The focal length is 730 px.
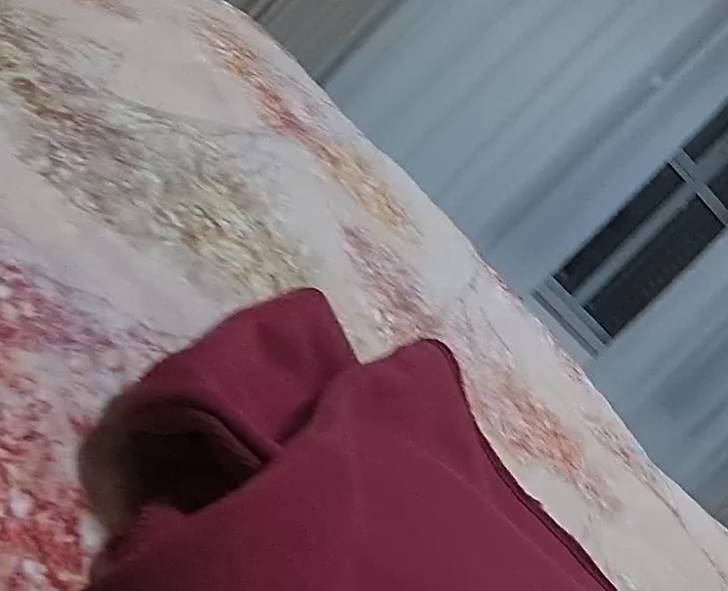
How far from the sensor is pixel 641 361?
2779 mm

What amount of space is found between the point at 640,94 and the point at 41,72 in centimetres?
272.6

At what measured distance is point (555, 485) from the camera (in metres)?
0.48

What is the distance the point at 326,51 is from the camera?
2767 mm

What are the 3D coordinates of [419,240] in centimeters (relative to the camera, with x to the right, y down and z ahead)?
(5.3, -5.4, 69.9)

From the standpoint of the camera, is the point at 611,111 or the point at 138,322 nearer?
the point at 138,322

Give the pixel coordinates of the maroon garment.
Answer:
(375, 567)

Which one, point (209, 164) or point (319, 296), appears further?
point (209, 164)

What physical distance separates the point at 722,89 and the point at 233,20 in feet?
8.26

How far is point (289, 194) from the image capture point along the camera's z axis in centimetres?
48.7

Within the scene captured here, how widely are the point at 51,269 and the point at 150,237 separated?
8.1 cm

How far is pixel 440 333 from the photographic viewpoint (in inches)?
21.65

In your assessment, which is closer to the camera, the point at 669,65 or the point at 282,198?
the point at 282,198

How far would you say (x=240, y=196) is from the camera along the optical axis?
408 millimetres

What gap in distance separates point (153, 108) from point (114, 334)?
24.8 cm

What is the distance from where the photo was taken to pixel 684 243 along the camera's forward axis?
3.34 metres

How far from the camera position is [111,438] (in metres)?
0.17

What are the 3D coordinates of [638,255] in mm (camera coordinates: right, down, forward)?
(1349, -241, 3427)
